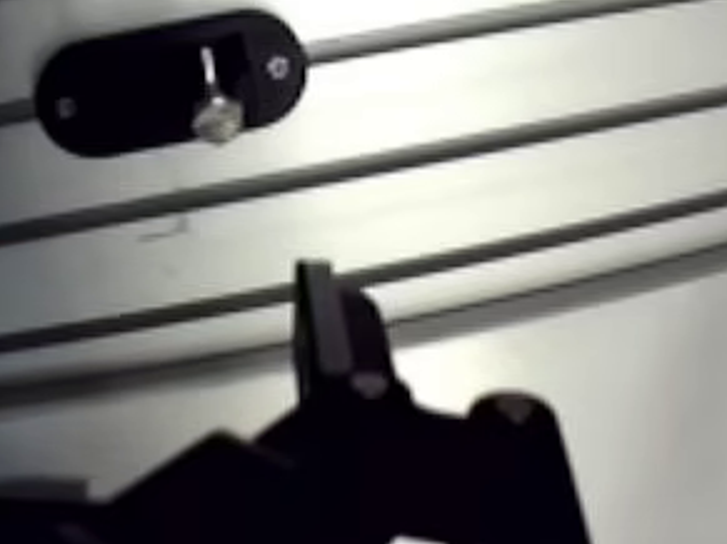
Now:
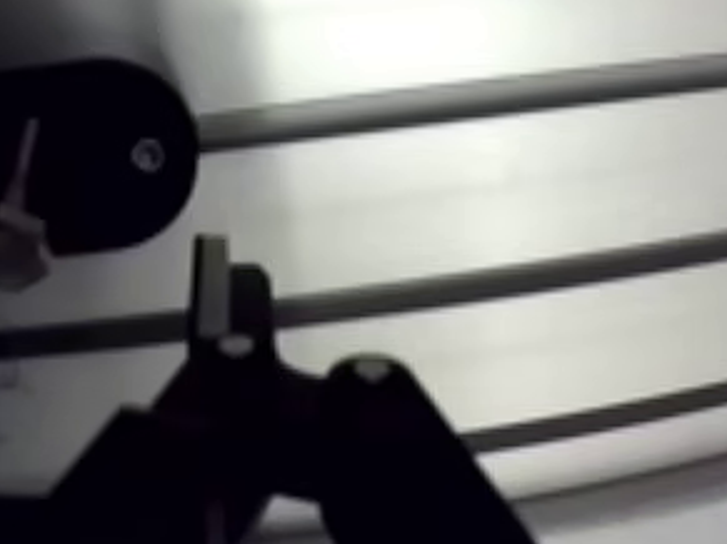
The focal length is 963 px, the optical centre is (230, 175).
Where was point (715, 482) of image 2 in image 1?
[650, 279]
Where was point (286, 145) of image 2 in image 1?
[355, 59]
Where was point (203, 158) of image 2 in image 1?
[310, 69]
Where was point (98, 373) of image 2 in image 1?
[240, 217]
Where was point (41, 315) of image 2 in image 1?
[203, 179]
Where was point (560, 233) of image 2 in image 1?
[529, 107]
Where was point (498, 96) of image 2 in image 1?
[485, 23]
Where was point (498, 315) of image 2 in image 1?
[493, 163]
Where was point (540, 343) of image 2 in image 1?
[522, 181]
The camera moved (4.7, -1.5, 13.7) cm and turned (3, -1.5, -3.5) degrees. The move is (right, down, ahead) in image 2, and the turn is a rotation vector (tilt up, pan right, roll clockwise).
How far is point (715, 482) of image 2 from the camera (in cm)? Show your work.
Same point in image 1: (650, 279)
Lens distortion: too large to triangulate
Estimated depth ≈ 25.6 cm
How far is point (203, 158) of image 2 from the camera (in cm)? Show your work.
Same point in image 1: (310, 69)
Lens distortion: small
Corrected for the turn = (310, 69) rotated by (-3, 1.5, 3.5) degrees = (340, 125)
Shift in x = 340 - 203 = 137 px
Pixels from centre = 340 - 230 = 110 px
Depth = (focal length * move right - pixels from centre * move ahead) / shift = (963 * 4.7 - 110 * 13.7) / 137 = (4526.1 - 1507) / 137 = 3019.1 / 137 = 22.0 cm
